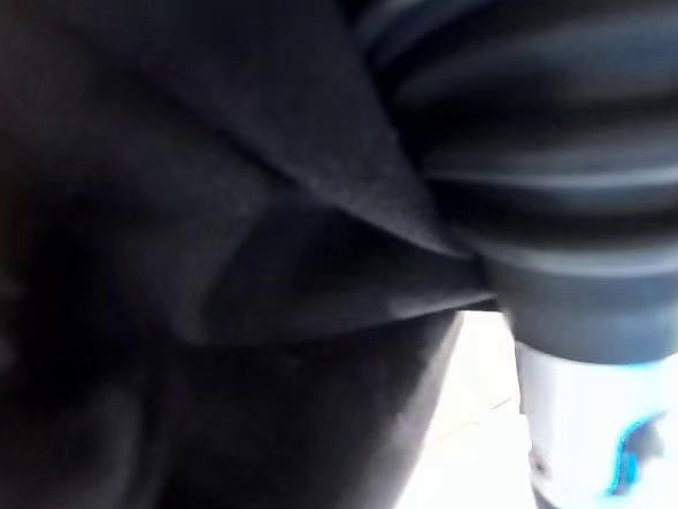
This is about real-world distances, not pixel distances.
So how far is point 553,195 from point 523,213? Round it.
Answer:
2 cm
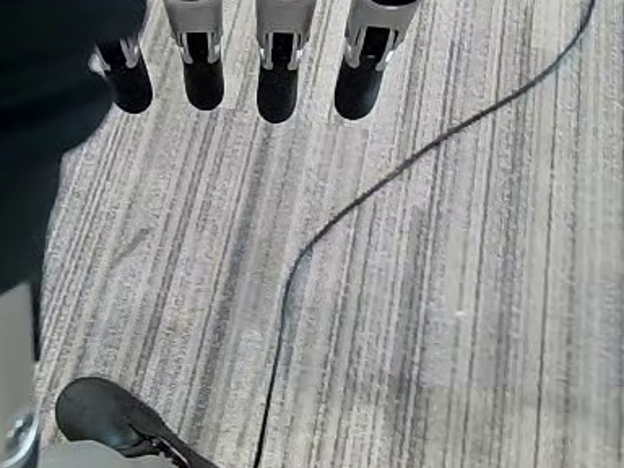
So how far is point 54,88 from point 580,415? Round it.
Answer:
57 cm
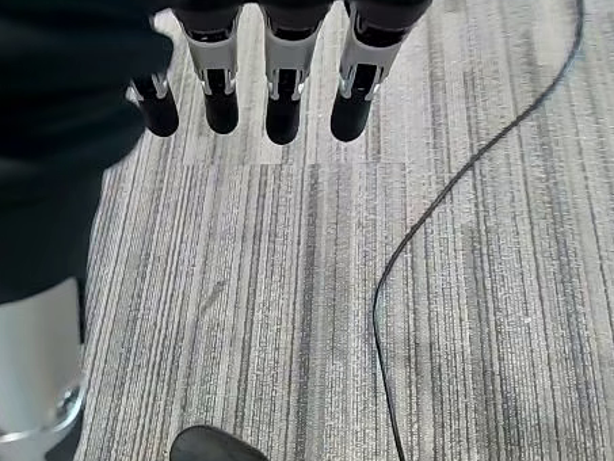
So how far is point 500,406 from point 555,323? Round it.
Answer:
10 cm
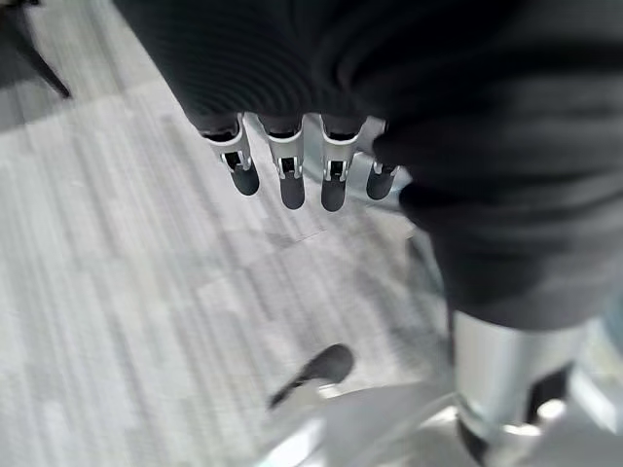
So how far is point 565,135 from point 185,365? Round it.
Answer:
65 cm
